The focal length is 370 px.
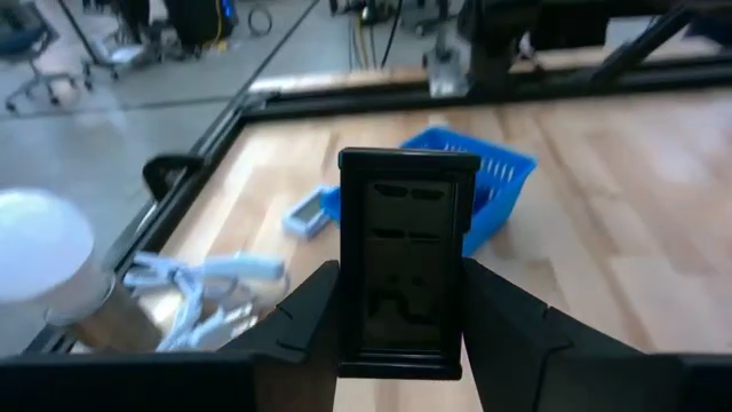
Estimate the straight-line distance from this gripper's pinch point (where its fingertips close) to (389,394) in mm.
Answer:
159

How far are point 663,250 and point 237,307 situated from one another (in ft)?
1.099

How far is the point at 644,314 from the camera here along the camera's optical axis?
0.254 meters

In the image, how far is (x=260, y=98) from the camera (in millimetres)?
582

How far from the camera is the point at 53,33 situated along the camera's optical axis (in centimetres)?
324.8

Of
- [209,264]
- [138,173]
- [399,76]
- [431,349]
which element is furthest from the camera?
[138,173]

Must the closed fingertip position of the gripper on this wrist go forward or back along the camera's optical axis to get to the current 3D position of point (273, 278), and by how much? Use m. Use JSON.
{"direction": "forward", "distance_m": 0.173}

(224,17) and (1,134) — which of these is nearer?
(1,134)

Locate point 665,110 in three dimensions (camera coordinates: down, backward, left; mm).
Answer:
(-122, -448, -362)

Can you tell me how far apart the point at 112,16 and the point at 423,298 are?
5.094 meters

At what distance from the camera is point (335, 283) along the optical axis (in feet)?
0.289

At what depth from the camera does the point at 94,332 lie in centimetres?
22.4

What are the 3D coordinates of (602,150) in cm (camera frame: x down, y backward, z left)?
(-6.5, -40.2, -25.5)

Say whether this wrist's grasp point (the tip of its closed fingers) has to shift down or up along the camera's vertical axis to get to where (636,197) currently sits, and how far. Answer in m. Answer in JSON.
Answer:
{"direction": "up", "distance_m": 0.031}

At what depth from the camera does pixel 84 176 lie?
7.743 feet

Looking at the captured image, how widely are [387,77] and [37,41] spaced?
3.980 meters

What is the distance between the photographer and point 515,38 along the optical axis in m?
0.464

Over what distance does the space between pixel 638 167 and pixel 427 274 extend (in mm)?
389

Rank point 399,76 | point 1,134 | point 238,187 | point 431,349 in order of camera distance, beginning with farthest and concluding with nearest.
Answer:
point 1,134, point 399,76, point 238,187, point 431,349

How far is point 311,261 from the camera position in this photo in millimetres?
332

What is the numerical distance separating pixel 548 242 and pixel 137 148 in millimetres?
2891

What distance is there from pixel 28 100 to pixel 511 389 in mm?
4905

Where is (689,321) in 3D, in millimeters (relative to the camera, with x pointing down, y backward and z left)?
(75, -246, -215)

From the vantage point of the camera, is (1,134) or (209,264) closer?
(209,264)

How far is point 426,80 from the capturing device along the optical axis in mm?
559

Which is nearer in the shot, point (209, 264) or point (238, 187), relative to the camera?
point (209, 264)

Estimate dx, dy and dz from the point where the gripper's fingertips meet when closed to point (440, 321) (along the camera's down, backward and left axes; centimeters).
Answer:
(0.9, 1.5, -0.8)
